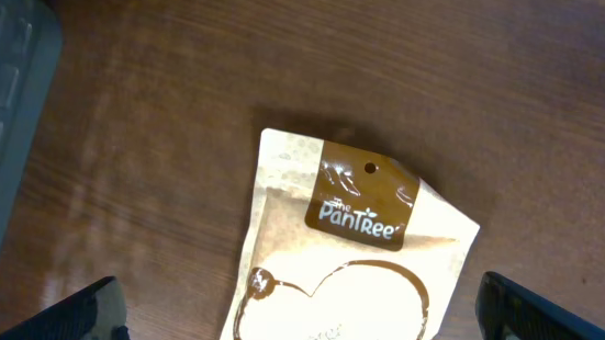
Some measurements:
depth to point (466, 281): 26.9 centimeters.
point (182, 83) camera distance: 27.9 centimeters.
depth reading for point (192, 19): 28.0 centimeters.
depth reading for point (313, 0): 27.9 centimeters.
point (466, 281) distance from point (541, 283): 5.7 centimeters.
